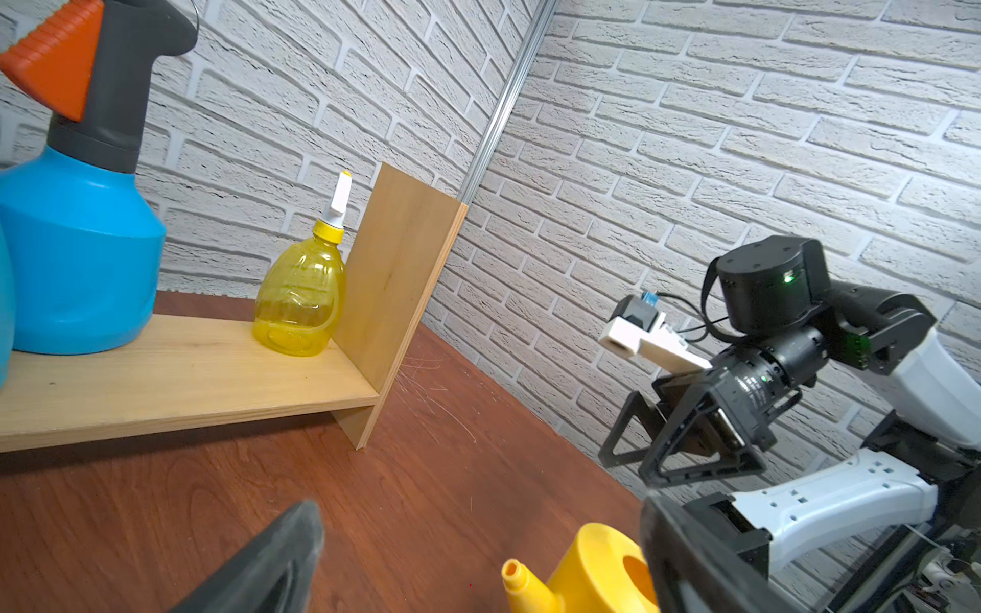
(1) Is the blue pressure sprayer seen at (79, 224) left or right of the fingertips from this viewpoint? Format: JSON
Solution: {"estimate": "left"}
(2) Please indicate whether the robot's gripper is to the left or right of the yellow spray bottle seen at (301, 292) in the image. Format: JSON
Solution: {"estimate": "right"}
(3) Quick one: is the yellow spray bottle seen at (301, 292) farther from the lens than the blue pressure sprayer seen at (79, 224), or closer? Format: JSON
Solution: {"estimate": "farther"}
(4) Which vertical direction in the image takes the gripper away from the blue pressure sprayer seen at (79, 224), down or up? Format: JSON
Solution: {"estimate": "down"}
